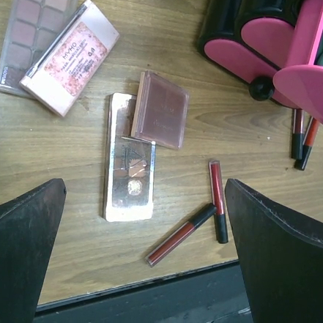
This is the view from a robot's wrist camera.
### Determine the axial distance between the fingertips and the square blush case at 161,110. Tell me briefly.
Approximately 142 millimetres.

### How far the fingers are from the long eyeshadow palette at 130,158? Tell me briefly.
Something like 149 millimetres.

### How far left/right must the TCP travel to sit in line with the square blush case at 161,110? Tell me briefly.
Roughly 12 millimetres to the right.

